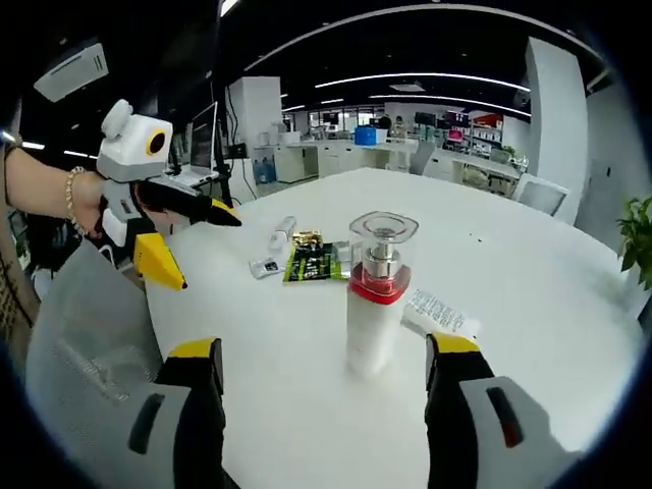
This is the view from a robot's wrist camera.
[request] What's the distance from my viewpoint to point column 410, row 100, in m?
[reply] The depth of point column 410, row 100 is 4.446 metres.
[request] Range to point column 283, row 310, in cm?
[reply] The camera sees point column 283, row 310 at a depth of 29.0 centimetres.
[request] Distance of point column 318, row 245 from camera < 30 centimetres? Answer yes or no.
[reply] No.
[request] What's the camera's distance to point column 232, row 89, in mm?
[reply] Point column 232, row 89 has a depth from the camera of 3402 millimetres.
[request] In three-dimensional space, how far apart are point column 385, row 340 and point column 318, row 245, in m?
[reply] A string stretched from point column 385, row 340 to point column 318, row 245 would measure 0.296 metres.
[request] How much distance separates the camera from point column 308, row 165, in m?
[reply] Point column 308, row 165 lies at roughly 3.874 metres from the camera.
